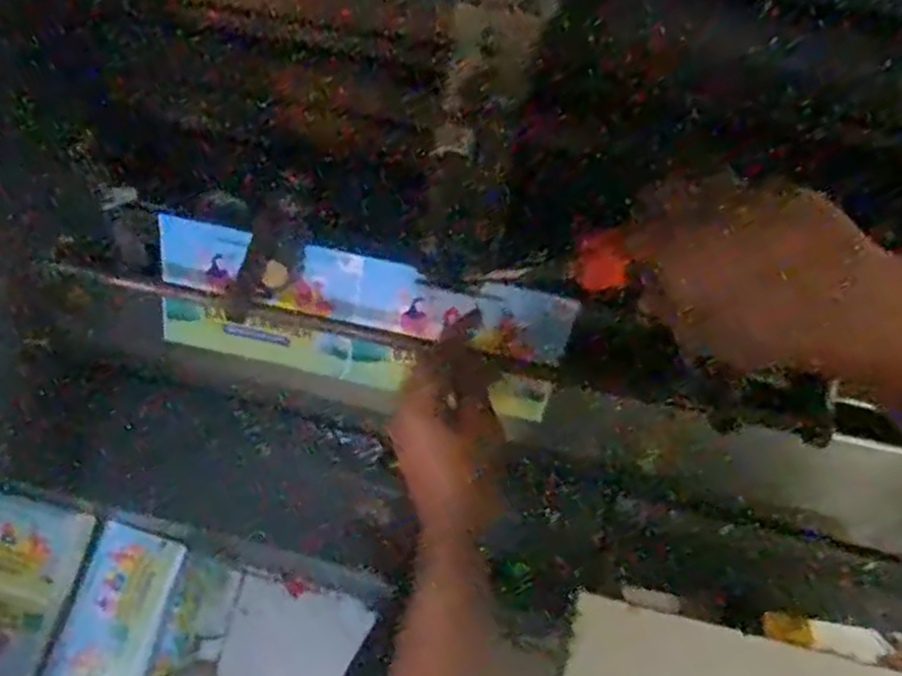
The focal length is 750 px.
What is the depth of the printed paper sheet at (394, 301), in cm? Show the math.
Edges: (158, 253), (567, 341)
True span ~ 31.9 cm
Span in pixels = sqrt((567 - 158)**2 + (341 - 253)**2) = 418 px
Distance = focal length * true span / span in pixels = 750 * 31.9 / 418 = 57.2 cm
